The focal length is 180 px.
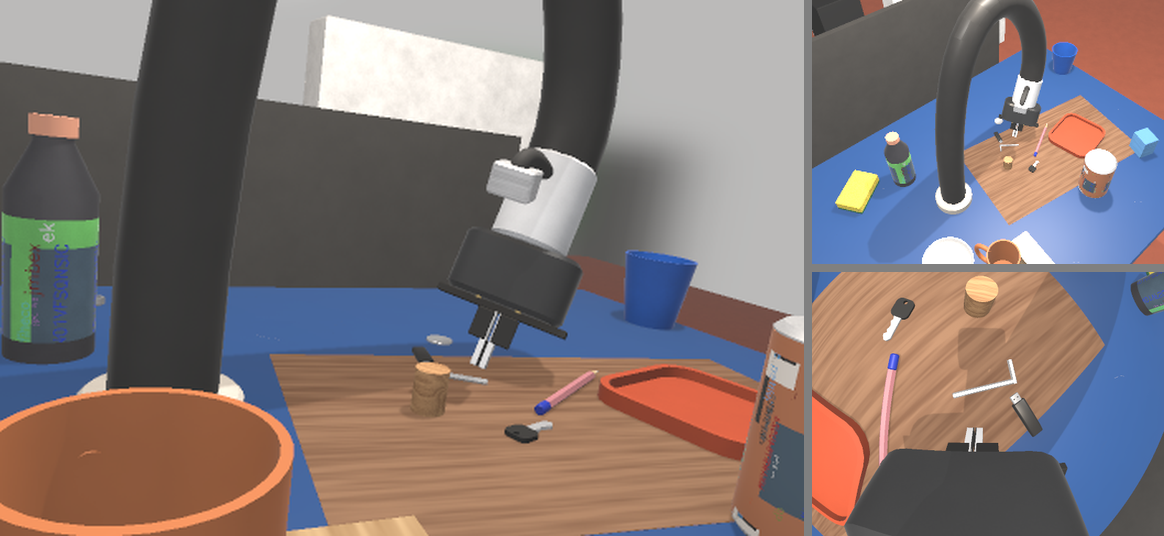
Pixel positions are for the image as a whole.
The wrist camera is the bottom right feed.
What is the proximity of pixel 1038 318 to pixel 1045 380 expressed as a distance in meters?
0.06

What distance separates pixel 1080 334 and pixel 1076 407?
7.5 cm

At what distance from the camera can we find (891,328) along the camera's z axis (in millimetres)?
123

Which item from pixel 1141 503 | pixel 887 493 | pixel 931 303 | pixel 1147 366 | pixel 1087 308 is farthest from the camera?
pixel 1141 503

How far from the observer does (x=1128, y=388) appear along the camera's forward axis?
0.17 meters

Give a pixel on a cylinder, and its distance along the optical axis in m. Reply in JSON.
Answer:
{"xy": [980, 296], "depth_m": 0.108}

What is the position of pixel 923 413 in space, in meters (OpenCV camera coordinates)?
(-0.052, 0.008, 0.137)

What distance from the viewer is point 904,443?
13.6 centimetres

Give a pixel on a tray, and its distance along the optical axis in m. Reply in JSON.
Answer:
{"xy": [820, 452], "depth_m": 0.117}

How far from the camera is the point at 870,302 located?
11.9cm

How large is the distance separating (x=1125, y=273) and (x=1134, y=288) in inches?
1.35

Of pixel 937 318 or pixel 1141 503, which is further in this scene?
pixel 1141 503

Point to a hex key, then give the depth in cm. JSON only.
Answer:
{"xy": [991, 385], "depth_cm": 14.1}

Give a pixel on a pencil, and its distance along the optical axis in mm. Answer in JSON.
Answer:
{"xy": [887, 405], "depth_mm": 124}

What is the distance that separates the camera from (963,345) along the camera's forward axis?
0.14m

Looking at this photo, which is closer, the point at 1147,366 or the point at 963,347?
the point at 963,347

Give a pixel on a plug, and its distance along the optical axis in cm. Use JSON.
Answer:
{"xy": [1025, 414], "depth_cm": 14.5}

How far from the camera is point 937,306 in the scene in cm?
13.1

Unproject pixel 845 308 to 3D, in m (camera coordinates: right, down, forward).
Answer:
(-0.136, -0.091, 0.114)

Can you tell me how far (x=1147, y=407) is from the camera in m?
0.19

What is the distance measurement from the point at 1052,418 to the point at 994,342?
8.5 cm

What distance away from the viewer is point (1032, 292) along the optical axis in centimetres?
14.4
